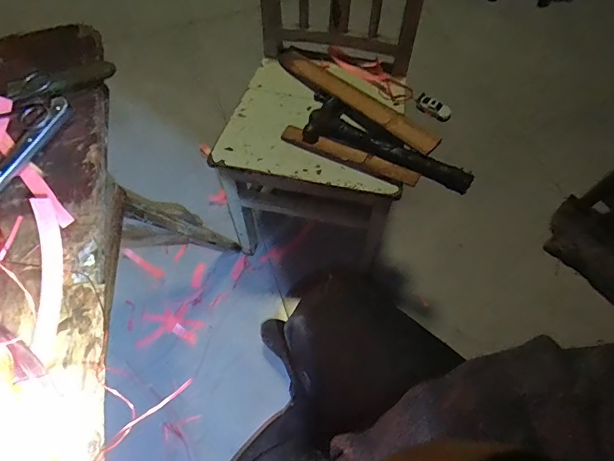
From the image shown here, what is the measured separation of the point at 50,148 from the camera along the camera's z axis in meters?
0.455

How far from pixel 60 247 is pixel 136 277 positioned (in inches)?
25.25

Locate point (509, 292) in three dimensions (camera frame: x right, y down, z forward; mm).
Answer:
(483, 149, 999)

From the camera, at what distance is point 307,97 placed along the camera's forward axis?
0.809 metres

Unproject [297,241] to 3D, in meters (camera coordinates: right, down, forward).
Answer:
(-0.023, 0.026, 1.044)

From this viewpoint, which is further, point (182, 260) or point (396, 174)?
point (182, 260)

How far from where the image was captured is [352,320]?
55.8cm

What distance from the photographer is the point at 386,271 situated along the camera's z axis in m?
0.984

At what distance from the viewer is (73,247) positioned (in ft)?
1.352

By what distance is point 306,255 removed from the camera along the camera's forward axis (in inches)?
41.35

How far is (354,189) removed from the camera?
70.2 cm

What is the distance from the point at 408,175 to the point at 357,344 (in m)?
0.300

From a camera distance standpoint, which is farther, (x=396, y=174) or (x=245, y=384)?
(x=245, y=384)

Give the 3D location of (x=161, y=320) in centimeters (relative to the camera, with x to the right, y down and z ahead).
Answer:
(-34.1, 21.0, 98.0)

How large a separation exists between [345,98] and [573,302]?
706mm

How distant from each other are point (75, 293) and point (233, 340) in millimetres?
616

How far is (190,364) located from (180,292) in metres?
0.172

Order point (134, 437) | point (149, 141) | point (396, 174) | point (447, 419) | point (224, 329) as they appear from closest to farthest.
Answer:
point (447, 419), point (396, 174), point (134, 437), point (224, 329), point (149, 141)

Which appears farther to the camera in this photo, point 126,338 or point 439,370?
point 126,338

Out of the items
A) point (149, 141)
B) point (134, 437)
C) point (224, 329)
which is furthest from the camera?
point (149, 141)

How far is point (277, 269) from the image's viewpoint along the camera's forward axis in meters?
1.052

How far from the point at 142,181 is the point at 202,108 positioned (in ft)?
1.014

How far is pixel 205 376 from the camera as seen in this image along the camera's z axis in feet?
3.067
